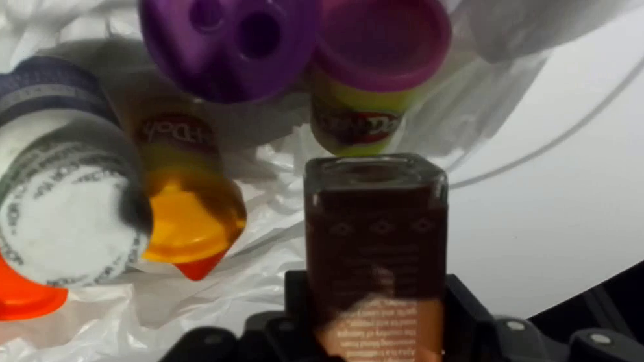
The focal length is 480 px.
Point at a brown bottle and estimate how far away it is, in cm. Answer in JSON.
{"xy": [374, 196], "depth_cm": 13.0}
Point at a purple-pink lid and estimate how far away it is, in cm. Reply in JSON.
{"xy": [230, 46], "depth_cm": 13.4}
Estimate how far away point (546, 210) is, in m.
0.354
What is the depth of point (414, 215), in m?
0.131
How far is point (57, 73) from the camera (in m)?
0.161
